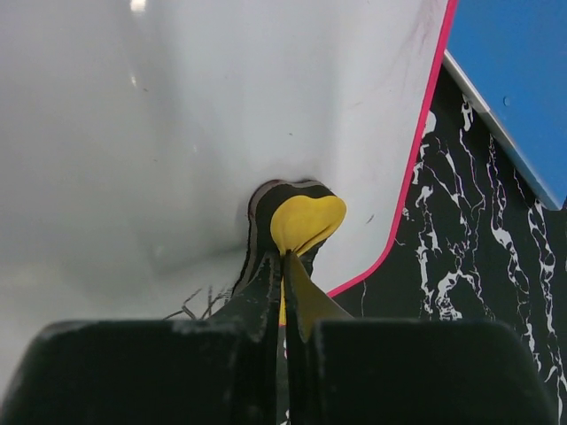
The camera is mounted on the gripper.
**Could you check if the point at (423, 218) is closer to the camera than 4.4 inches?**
no

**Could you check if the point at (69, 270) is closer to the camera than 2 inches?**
no

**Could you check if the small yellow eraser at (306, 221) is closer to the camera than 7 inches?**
yes

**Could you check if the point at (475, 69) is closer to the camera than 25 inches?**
yes

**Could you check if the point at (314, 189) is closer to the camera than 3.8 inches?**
no

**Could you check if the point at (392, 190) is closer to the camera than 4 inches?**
no

